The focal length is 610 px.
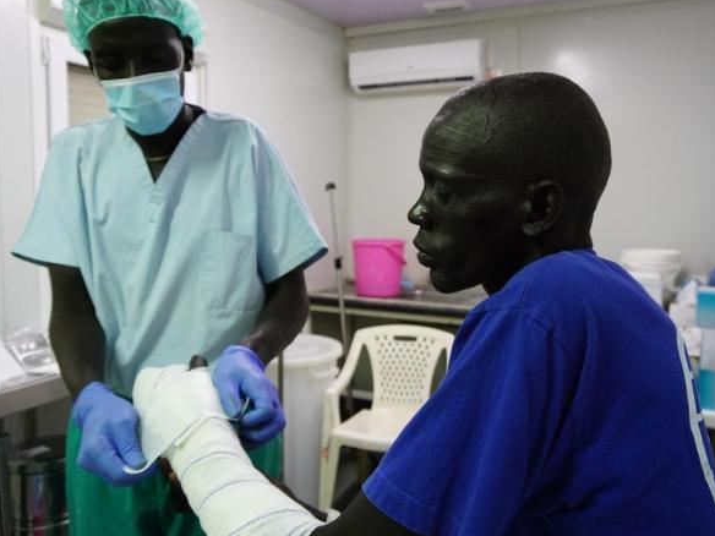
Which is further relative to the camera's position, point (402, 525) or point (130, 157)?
point (130, 157)

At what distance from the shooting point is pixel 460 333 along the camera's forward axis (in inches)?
20.8

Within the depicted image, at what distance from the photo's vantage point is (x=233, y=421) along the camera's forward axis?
93 centimetres

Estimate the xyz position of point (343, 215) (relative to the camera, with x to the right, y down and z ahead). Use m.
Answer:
(-0.09, -0.32, 3.80)

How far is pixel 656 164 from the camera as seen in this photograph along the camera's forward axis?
3029 millimetres

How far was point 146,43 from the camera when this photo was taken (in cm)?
113

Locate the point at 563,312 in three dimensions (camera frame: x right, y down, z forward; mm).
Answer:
(161, 35, 468)

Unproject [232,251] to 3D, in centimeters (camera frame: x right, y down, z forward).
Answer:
(-24, -3, 119)

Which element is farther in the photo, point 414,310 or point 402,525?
point 414,310

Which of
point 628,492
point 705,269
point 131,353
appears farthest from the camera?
point 705,269

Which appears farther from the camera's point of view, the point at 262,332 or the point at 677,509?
the point at 262,332

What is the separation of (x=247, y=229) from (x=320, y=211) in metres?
2.32

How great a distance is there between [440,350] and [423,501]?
7.20 feet

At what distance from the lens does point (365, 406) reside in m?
3.63

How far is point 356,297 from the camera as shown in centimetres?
315

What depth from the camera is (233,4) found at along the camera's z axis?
2.81 m

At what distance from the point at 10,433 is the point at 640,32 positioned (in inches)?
126

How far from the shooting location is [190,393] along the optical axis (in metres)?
0.89

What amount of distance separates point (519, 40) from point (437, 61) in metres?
0.46

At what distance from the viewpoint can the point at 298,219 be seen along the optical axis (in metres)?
1.26

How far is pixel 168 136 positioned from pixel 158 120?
0.06m

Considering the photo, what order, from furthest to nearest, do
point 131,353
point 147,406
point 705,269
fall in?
1. point 705,269
2. point 131,353
3. point 147,406

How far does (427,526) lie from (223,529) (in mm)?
244
